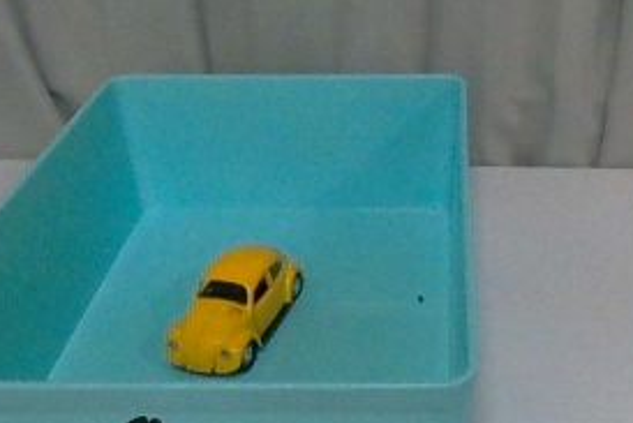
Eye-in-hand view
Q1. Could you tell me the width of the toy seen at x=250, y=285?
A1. about 4.8 cm

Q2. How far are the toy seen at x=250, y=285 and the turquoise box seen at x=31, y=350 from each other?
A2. about 11.7 cm

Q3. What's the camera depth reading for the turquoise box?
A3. about 47.7 cm

